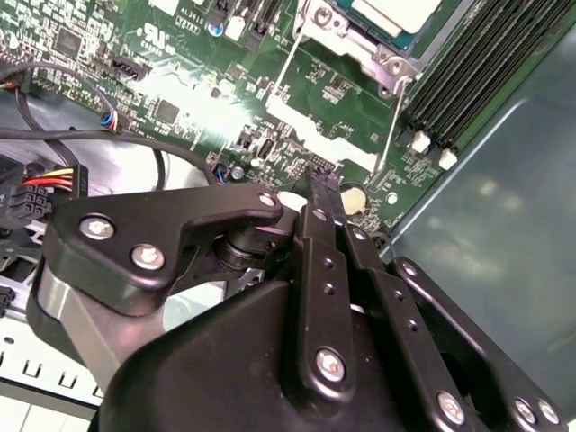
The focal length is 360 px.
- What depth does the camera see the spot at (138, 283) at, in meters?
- The camera is 0.066 meters from the spot at (138, 283).
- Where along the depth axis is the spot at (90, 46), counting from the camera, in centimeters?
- That's 18.6 centimeters.
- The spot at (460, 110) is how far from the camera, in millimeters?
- It's 201 millimeters away.
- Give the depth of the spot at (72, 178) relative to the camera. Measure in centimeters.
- 18.7 centimeters, roughly.
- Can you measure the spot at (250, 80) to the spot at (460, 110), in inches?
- Estimated: 4.7 inches.
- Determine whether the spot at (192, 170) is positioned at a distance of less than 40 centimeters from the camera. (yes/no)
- Yes.
